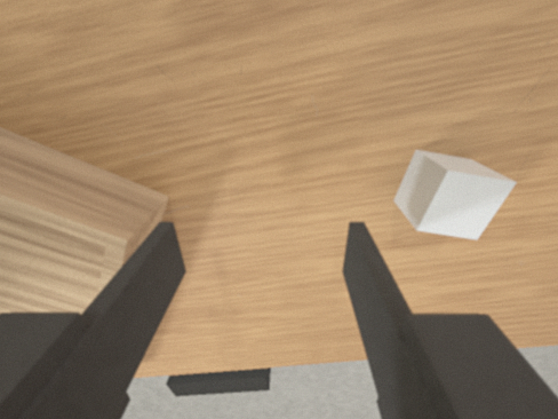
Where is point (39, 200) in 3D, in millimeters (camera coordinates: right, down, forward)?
(-89, -3, 93)

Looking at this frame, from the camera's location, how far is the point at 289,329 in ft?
0.586

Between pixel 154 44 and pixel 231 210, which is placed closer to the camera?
pixel 154 44

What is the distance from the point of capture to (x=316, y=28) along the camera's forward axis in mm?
92

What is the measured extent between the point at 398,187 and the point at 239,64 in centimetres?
9.0

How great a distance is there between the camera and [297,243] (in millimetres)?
140

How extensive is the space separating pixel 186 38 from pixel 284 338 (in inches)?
7.40

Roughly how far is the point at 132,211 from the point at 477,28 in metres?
0.153

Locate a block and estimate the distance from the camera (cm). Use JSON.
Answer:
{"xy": [451, 195], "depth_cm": 9.3}

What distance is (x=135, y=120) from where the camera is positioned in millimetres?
111

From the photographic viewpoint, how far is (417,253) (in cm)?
14.0

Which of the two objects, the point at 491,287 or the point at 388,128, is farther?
the point at 491,287

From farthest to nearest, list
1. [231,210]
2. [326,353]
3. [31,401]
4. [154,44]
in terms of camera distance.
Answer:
[326,353] → [231,210] → [154,44] → [31,401]

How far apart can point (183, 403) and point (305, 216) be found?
2.756 m

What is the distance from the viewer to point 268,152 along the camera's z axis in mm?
116

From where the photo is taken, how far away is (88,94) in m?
0.107

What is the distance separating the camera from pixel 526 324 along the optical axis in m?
0.166

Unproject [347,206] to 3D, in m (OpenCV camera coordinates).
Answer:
(0.035, -0.001, 0.128)
